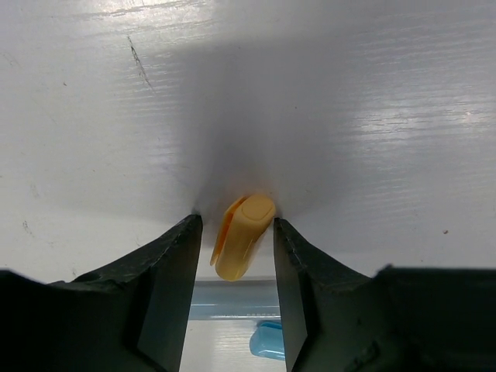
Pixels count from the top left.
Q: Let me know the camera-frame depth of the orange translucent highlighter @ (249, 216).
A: 129 mm.
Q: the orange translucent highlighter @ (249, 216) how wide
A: 18 mm.
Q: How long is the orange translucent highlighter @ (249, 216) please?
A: 44 mm.
